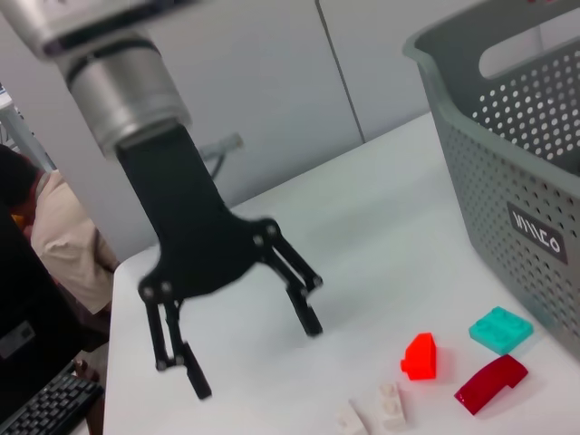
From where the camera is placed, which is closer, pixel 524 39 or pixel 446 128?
pixel 446 128

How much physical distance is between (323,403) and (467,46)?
0.299 m

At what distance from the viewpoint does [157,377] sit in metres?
0.504

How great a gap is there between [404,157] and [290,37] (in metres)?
0.204

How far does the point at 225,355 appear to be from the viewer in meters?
0.495

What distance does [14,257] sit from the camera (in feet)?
2.282

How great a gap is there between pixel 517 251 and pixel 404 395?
12.6 cm

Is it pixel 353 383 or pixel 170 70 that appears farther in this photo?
pixel 170 70

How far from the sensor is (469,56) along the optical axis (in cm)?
44.3

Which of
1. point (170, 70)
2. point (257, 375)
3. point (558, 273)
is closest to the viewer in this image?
point (558, 273)

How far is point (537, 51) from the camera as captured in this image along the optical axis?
0.781m

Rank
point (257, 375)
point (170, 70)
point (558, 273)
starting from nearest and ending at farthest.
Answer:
point (558, 273) < point (257, 375) < point (170, 70)

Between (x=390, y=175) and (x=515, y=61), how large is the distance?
287 mm

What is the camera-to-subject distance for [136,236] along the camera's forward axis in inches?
29.79

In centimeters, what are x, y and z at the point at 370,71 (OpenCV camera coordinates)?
(9.8, -19.6, 72.2)

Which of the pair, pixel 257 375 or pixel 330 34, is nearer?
pixel 257 375

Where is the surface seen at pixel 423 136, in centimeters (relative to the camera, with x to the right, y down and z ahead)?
(16.4, -10.8, 70.6)

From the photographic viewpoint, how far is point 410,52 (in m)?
0.393

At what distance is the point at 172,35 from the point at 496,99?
38.0 cm

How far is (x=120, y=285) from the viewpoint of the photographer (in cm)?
67.8

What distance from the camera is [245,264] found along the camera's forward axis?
366mm

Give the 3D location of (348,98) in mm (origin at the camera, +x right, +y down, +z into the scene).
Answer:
(70, -163, 732)

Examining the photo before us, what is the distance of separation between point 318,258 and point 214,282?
0.219 meters
